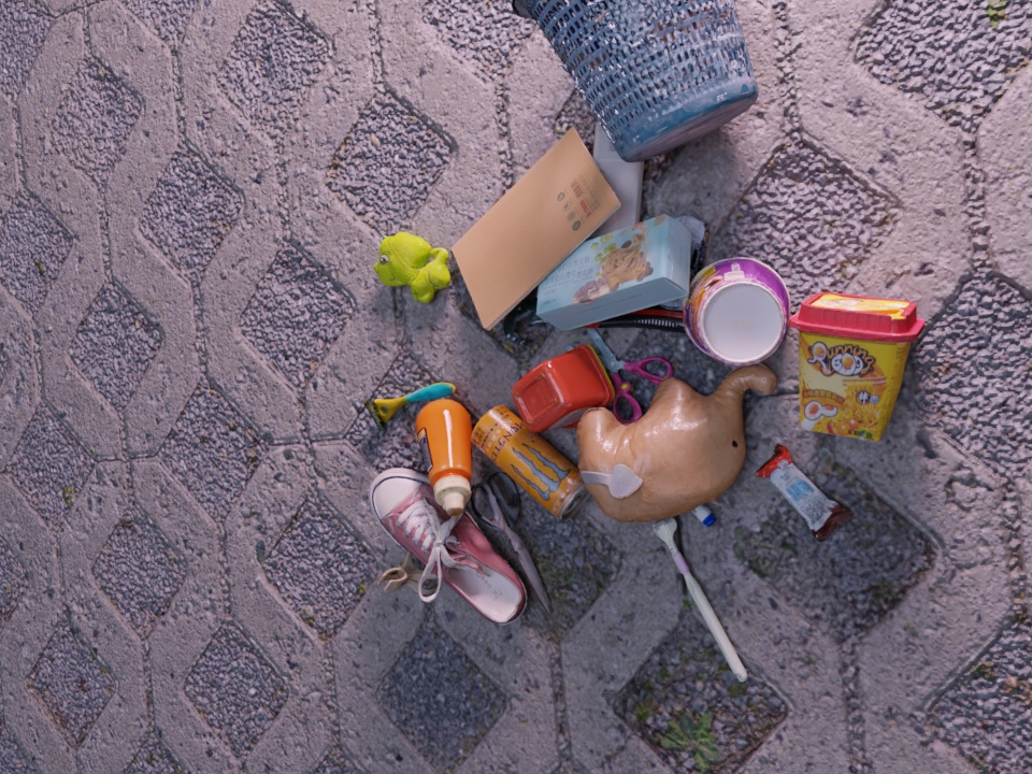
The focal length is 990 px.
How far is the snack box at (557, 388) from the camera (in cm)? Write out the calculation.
Opposite edges: (518, 413), (605, 368)
True size parallel to the image plane ≈ 10.7 cm
Size in the image = √((605 - 518)² + (413 - 368)²) = 98 px
Depth = focal length × true size / size in the image = 990 × 10.7 / 98 = 108.1 cm
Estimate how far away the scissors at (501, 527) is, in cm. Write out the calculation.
Opposite edges: (503, 475), (541, 606)
True size parallel to the image plane ≈ 15.9 cm
Size in the image = √((541 - 503)² + (606 - 475)²) = 136 px
Depth = focal length × true size / size in the image = 990 × 15.9 / 136 = 115.7 cm
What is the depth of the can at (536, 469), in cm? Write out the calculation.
Opposite edges: (480, 417), (581, 505)
True size parallel to the image plane ≈ 15.2 cm
Size in the image = √((581 - 480)² + (505 - 417)²) = 134 px
Depth = focal length × true size / size in the image = 990 × 15.2 / 134 = 112.3 cm
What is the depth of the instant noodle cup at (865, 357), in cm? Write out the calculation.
Opposite edges: (858, 295), (859, 439)
True size parallel to the image plane ≈ 13.8 cm
Size in the image = √((859 - 858)² + (439 - 295)²) = 144 px
Depth = focal length × true size / size in the image = 990 × 13.8 / 144 = 94.9 cm
